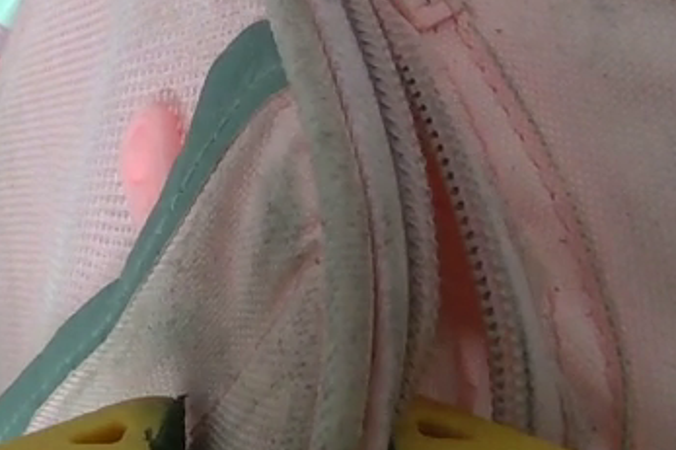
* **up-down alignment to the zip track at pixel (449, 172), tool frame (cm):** up: 3.4
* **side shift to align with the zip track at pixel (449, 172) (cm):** right: 1.9
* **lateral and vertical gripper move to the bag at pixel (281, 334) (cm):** right: 0.1 / up: 2.2
